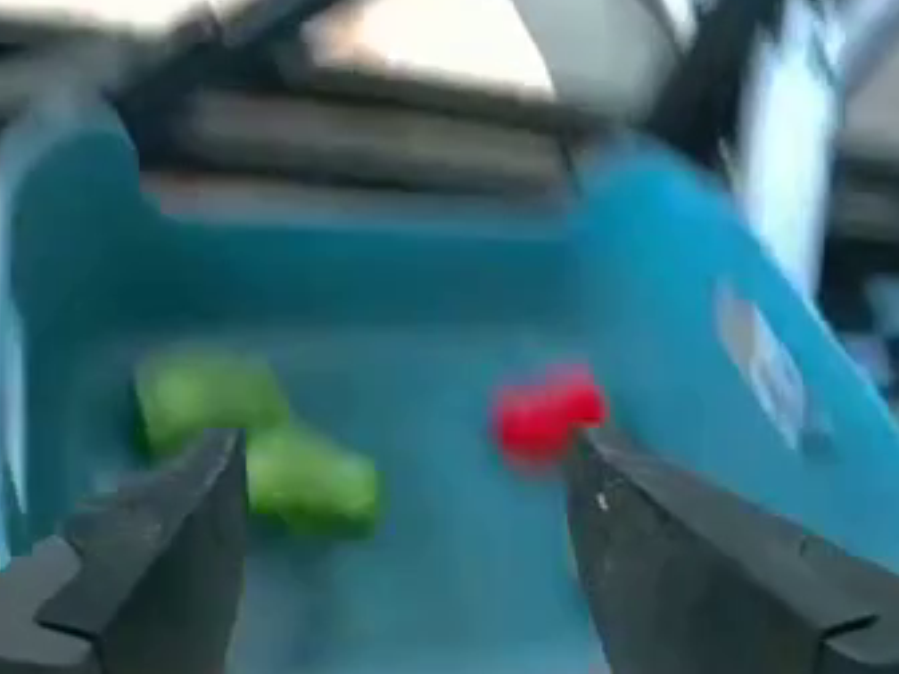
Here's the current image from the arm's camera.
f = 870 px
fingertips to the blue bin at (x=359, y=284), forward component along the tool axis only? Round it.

16 centimeters.

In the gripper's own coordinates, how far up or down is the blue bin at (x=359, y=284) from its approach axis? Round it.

3 centimeters down.

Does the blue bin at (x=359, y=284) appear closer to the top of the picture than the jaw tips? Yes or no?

Yes.

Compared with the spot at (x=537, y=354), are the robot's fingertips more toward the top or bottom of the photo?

Bottom.

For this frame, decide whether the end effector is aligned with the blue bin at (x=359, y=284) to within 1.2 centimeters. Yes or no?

No.

